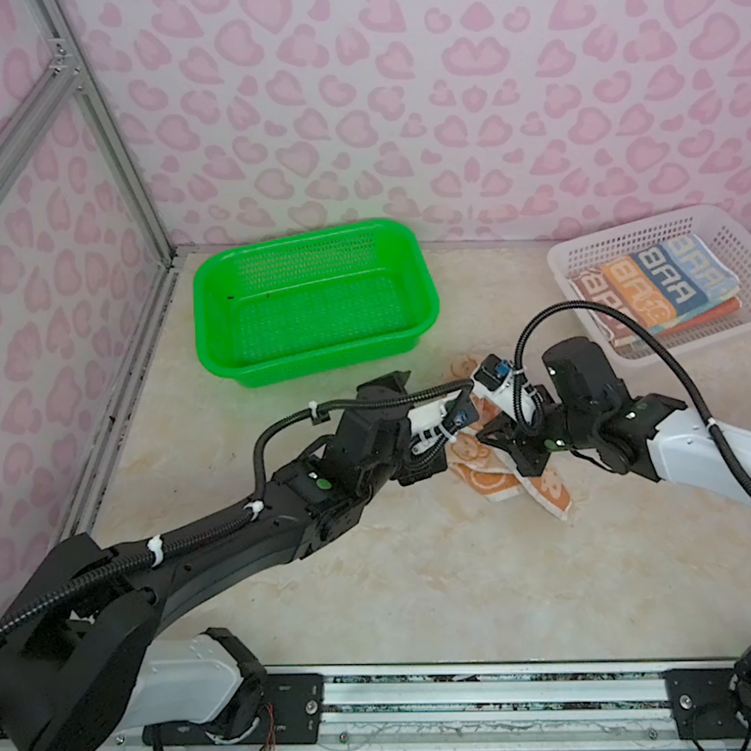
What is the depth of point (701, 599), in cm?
83.1
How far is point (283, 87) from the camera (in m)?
1.015
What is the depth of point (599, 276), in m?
1.099
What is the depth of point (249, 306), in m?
1.139
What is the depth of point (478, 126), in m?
1.072
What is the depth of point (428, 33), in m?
0.958
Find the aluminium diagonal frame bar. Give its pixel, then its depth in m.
(63, 86), 0.896 m
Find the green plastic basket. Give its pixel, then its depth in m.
(267, 311), 1.136 m
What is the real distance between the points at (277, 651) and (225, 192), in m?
0.756
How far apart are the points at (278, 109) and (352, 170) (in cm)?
16.2
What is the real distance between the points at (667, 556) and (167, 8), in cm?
103.3
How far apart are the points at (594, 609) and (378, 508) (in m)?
0.312
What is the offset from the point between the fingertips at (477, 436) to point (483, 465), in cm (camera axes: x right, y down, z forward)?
1.4, 5.6, 6.8
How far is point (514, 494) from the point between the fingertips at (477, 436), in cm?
11.0
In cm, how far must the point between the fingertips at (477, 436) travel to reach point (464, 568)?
17.7
